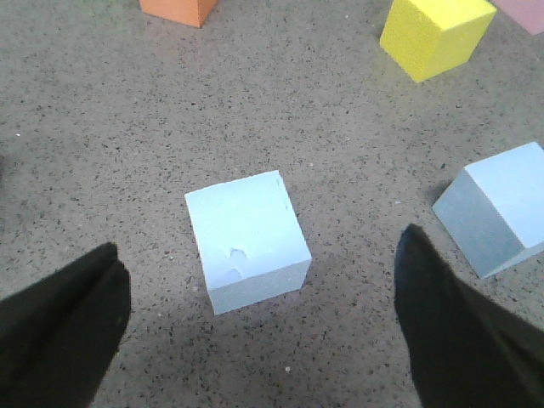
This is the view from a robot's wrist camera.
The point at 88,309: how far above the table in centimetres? approx. 19.1 centimetres
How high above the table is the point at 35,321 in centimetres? approx. 20.5 centimetres
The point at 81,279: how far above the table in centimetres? approx. 19.6 centimetres
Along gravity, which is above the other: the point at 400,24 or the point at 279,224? the point at 279,224
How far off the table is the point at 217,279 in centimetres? approx. 5.8 centimetres
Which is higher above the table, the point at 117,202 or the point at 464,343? the point at 464,343
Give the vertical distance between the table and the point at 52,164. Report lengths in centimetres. approx. 0.0 centimetres
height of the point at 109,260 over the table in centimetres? approx. 18.8 centimetres
